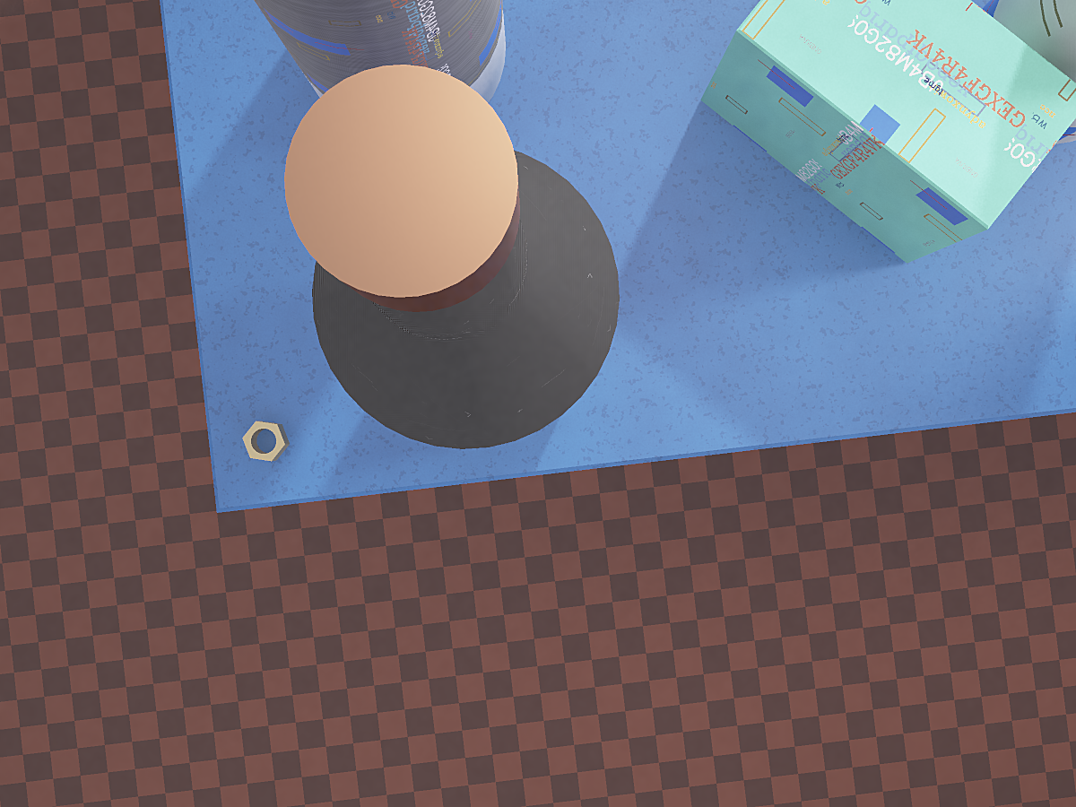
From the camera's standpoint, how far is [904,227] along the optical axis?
396mm

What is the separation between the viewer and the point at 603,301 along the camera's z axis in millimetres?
229

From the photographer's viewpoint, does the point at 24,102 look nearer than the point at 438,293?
No

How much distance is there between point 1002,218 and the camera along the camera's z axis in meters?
0.427

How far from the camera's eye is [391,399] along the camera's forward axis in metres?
0.221

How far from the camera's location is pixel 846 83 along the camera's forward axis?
349 millimetres

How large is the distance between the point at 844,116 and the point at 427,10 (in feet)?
0.506

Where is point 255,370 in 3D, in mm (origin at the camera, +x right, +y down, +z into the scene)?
(-124, -14, 425)

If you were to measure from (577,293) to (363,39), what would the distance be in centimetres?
14.5

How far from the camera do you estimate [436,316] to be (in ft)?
0.498

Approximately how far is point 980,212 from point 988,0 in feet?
0.463

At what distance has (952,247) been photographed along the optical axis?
1.399ft

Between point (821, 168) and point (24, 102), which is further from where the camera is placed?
point (24, 102)

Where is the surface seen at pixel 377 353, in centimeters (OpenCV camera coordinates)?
(-3.4, -1.1, 20.5)

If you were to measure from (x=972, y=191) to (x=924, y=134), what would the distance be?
0.088 ft

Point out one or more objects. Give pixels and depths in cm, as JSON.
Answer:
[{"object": "nut", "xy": [253, 444], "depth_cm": 41.9}]

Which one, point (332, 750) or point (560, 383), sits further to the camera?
point (332, 750)

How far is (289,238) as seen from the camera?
1.397ft
